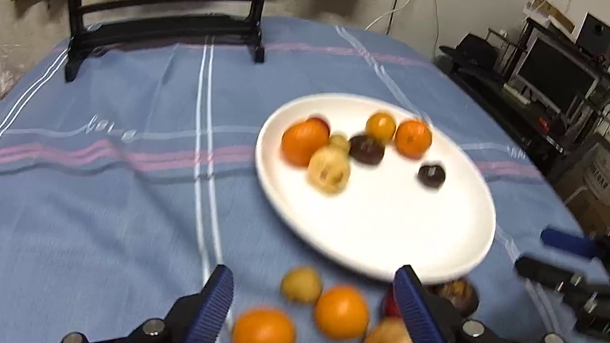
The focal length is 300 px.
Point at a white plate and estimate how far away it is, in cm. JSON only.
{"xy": [386, 221], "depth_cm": 27.1}
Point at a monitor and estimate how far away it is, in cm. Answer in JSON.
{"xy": [545, 68], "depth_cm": 106.0}
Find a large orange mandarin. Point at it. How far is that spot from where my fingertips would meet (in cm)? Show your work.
Where the fingertips would meet: at (311, 269), depth ≈ 13.1 cm
Large orange mandarin: at (303, 138), depth ≈ 26.9 cm
Forward = object depth - fingertip depth = 26.9 - 13.1 = 13.8 cm
Right of the fingertips ≈ -0.8 cm
Down from the fingertips ≈ -8.3 cm
Distance = sqrt(forward^2 + right^2 + down^2) = sqrt(13.8^2 + (-0.8)^2 + (-8.3)^2) = 16.1 cm
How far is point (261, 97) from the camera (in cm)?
38.3
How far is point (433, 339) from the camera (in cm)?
7.4
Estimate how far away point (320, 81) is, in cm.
44.8
